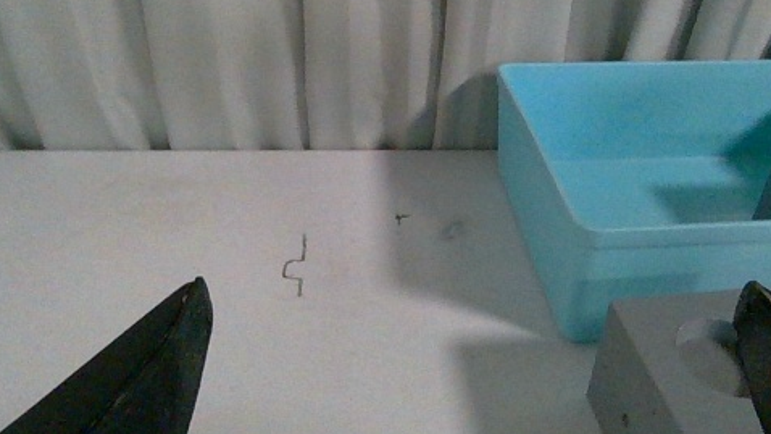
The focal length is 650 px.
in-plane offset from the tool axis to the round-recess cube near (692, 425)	11.8 centimeters right, 17.2 centimeters down.
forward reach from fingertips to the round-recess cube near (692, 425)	10.4 centimeters.
